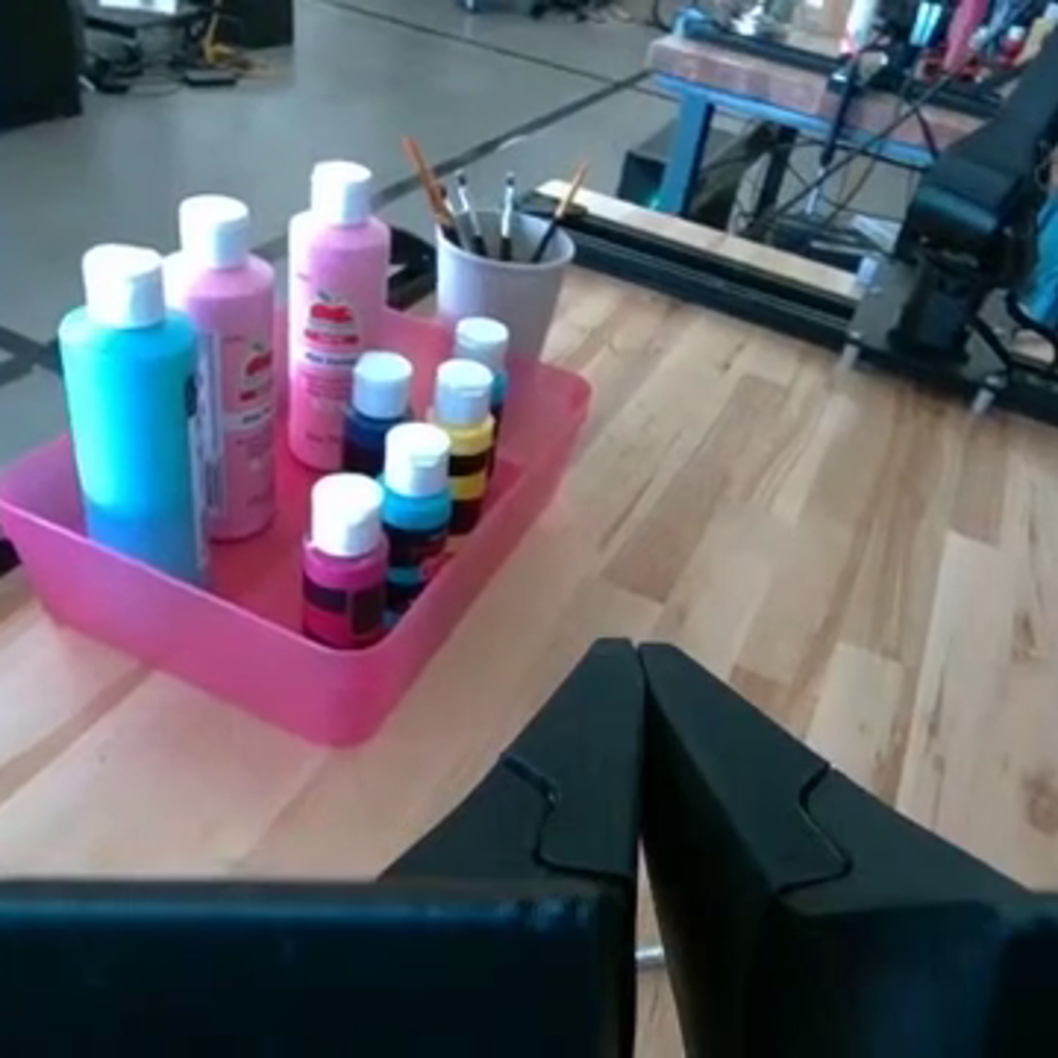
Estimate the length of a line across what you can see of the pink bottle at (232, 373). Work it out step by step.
Physical size: about 16.1 cm
Opposite edges: (207, 194), (255, 529)
Size in pixels = sqrt((255 - 207)^2 + (529 - 194)^2) = 338 px
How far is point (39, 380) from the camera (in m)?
2.051
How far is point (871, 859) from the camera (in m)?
0.061
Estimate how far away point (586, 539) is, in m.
0.534
